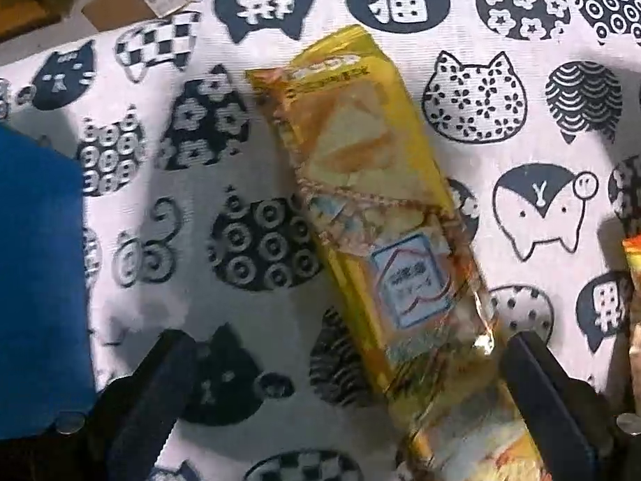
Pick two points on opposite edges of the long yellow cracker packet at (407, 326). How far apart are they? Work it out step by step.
True size ≈ 3.9 cm
Opposite edges: (358, 347), (488, 294)
Apparent size = √((488 − 358)² + (347 − 294)²) = 140 px
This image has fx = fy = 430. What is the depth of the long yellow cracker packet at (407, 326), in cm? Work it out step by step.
Distance = focal length × true size ÷ apparent size = 430 × 3.9 ÷ 140 = 12.0 cm
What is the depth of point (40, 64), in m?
0.152
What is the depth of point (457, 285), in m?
0.115
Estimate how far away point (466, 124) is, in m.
0.150
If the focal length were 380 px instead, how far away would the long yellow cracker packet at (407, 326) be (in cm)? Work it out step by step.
Distance = focal length × true size ÷ apparent size = 380 × 3.9 ÷ 140 = 10.6 cm
